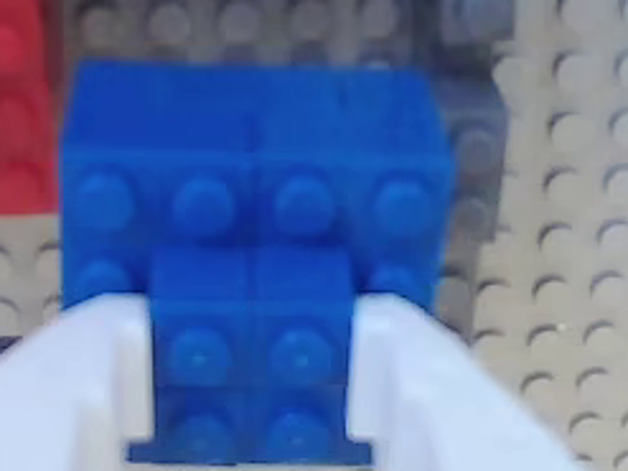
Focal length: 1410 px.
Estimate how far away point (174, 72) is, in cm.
13.3
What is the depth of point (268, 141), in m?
0.121
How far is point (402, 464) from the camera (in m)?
0.102
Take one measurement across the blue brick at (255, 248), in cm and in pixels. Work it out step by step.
Real size: about 3.7 cm
Opposite edges: (250, 462), (260, 68)
Apparent size = sqrt((260 - 250)^2 + (462 - 68)^2) = 394 px
